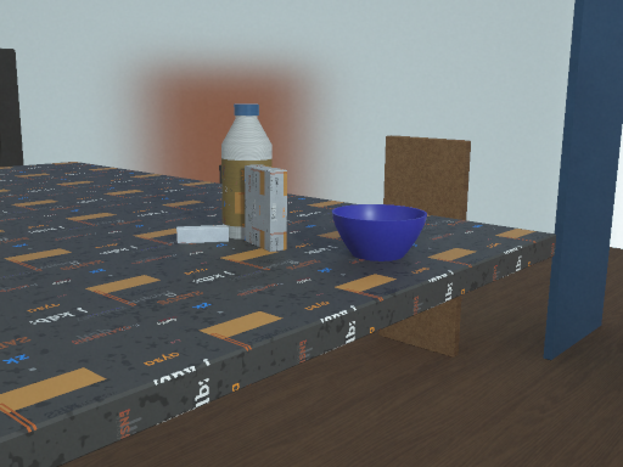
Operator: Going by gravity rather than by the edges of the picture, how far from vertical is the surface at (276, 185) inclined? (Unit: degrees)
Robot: 0 degrees
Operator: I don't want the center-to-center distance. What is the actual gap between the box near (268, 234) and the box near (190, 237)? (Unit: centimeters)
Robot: 1.9 cm
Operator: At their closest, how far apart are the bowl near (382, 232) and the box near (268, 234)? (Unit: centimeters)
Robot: 5.1 cm
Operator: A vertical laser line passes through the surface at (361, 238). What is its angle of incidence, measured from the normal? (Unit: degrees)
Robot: 64 degrees
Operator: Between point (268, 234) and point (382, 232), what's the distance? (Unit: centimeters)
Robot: 13.4 cm
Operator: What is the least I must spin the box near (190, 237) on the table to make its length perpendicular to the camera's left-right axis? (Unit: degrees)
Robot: 75 degrees
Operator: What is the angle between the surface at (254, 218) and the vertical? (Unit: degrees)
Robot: 0 degrees
